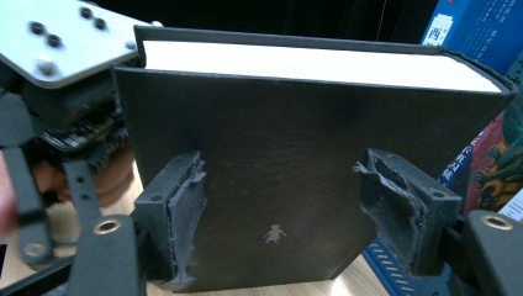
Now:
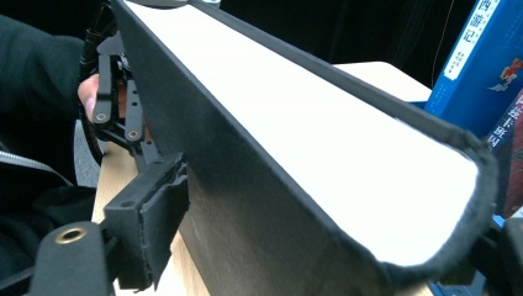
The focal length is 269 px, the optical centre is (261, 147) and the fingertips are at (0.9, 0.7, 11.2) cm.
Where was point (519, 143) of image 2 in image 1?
[476, 167]
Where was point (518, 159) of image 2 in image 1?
[474, 181]
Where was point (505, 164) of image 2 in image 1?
[463, 187]
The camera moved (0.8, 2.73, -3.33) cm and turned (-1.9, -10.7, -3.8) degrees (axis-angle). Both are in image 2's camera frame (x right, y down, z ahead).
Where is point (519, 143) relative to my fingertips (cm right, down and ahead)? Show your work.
Match in image 1: (476, 167)
Lens distortion: small
With the camera's turn undone = (476, 167) rotated by (1.9, 10.7, 3.8) degrees = (571, 180)
Shift in x = 571 - 519 = 52 px
Pixels from centre = 571 - 261 = 310 px
Depth = (focal length × move right - pixels from centre × move ahead) / shift = (269 × 0.8 - 310 × (-3.33)) / 52 = (215.2 - (-1032.3)) / 52 = 1247.5 / 52 = 24.0 cm
Right of the camera ≈ 23.3 cm
Down from the camera ≈ -0.4 cm
From the fingertips = (right, down, depth) - fingertips = (23.3, -0.4, 24.0) - (0.9, 0.7, 11.2) = (22.4, -1.1, 12.8) cm
Between the fingers? no
